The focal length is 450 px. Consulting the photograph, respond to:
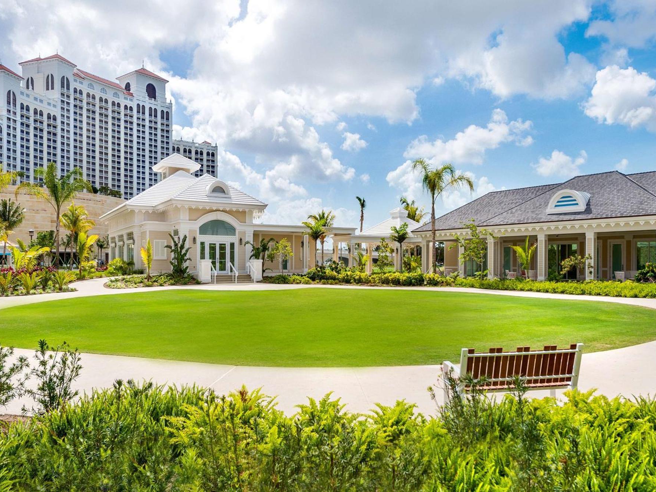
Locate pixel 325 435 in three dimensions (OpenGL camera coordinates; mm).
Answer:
(-22, -1523, -3639)

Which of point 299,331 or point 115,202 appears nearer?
point 299,331

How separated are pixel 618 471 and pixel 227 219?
3130 cm

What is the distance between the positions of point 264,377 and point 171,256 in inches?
1098

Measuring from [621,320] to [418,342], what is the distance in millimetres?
7493

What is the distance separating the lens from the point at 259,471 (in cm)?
326

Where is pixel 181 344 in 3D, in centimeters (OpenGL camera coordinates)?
(-305, -206, -942)

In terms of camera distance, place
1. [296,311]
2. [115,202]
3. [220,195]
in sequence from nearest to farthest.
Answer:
[296,311] → [220,195] → [115,202]

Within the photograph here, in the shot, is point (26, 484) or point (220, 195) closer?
point (26, 484)

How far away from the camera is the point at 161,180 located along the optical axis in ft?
134

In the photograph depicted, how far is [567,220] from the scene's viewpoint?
26.6 metres

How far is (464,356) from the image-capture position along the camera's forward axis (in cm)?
510

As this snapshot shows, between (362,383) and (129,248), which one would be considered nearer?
(362,383)

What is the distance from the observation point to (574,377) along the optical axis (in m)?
5.79

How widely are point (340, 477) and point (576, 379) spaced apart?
165 inches

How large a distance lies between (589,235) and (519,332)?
18.5 m

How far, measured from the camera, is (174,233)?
1243 inches

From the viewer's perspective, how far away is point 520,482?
114 inches

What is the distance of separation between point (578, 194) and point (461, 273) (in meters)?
10.2

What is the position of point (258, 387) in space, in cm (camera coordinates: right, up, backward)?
(-97, -195, -625)

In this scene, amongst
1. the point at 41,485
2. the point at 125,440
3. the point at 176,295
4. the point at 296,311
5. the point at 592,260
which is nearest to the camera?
the point at 41,485

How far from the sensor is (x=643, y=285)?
2154cm

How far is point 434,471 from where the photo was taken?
3153 mm
